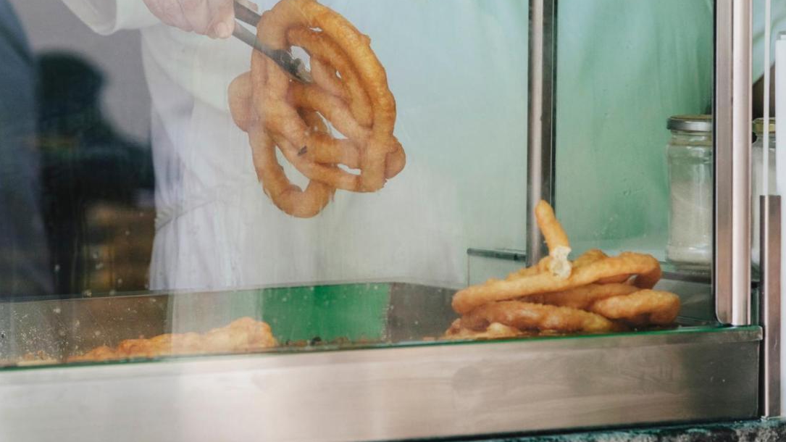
What's the physical length of the glass jar at column 690, row 191?
Answer:
about 0.13 m
What's the span of the pile of fried dough rings at column 565, row 294 along its longest direction?
Answer:
about 0.18 m
